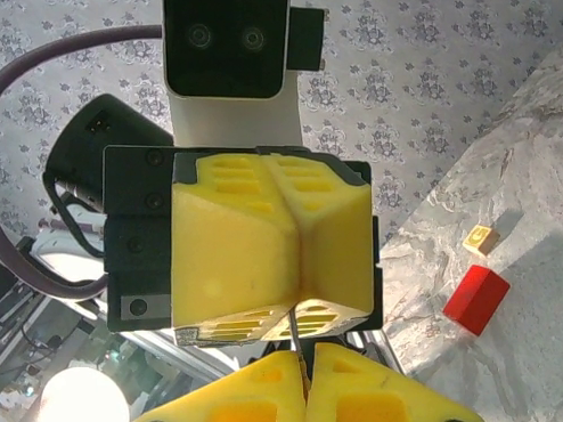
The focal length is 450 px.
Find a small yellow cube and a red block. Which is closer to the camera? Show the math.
Small yellow cube: at (482, 238), depth: about 48.9 cm
Red block: at (476, 300), depth: about 42.2 cm
Comparison: 42.2 < 48.9
Closer to the camera: red block
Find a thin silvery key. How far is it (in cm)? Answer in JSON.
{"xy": [295, 334], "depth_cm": 9.4}
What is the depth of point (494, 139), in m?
0.63
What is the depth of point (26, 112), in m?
0.66
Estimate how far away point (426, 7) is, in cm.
66.7
